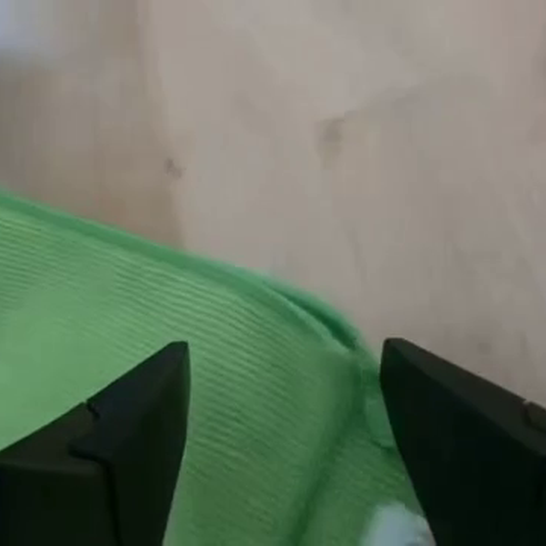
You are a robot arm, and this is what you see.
(1) In a left-to-right mirrored copy of this picture, which half holds the small white tag at (x=399, y=522): left or right?
Solution: left
(2) Relative to the green ribbed cloth at (x=85, y=378), is steering to the left a move away from or toward it?
Solution: toward
